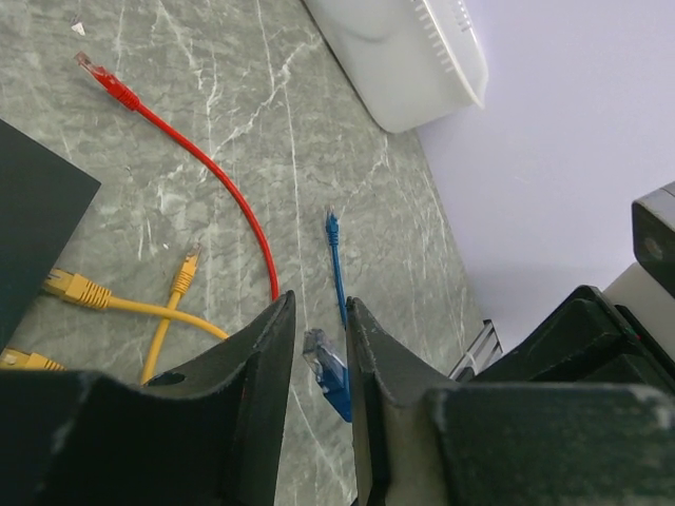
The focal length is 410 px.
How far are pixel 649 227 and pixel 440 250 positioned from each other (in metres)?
0.548

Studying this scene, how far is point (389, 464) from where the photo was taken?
2.29 inches

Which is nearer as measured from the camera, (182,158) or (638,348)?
(638,348)

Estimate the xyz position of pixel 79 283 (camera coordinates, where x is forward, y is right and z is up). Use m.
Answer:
(0.218, -0.137, -0.015)

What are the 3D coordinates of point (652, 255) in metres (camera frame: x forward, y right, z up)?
(0.161, 0.125, 0.000)

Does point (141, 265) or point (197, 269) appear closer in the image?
point (141, 265)

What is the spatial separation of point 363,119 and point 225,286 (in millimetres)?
380

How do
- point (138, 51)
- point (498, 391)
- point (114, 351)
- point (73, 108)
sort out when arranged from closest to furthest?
point (498, 391) < point (114, 351) < point (73, 108) < point (138, 51)

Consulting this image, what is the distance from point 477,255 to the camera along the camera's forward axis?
31.13 inches

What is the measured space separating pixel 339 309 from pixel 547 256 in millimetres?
483

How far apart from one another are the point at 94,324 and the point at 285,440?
0.168m

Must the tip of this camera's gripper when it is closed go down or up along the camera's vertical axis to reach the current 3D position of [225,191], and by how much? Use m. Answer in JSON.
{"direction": "up", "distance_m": 0.071}

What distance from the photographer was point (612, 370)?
15.4 cm

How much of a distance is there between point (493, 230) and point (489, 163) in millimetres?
122

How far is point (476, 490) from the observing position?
29mm

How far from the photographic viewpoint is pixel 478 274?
31.35 inches

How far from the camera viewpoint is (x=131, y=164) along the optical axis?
0.281 metres

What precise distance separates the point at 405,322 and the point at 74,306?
0.385 meters

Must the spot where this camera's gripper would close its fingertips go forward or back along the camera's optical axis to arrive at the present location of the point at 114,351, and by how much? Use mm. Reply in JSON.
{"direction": "forward", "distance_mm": 90}

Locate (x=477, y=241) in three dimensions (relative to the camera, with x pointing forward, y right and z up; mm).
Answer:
(786, 269, 26)

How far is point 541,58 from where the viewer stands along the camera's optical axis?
26.77 inches

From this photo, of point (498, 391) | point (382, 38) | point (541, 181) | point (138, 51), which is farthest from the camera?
point (541, 181)

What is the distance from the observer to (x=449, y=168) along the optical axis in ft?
2.587

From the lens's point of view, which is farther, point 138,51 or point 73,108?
point 138,51

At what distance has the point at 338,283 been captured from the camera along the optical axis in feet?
1.416

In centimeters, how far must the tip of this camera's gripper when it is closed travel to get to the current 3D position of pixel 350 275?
30.9

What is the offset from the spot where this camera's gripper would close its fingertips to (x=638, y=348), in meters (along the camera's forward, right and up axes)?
(0.008, 0.122, -0.018)
